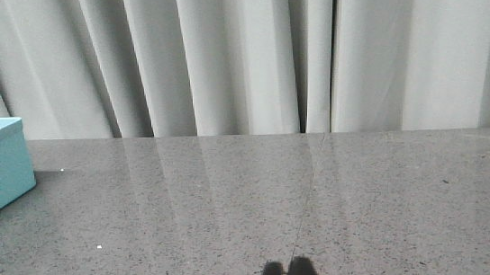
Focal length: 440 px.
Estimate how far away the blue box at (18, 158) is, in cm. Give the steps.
True size ≈ 10.9 cm
Edge pixels: (18, 118), (18, 197)
Apparent size = 197 − 118 = 79 px
Depth = focal length × true size / apparent size = 440 × 10.9 / 79 = 60.7 cm
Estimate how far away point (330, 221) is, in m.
0.496
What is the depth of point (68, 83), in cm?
79.9
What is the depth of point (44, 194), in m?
0.634
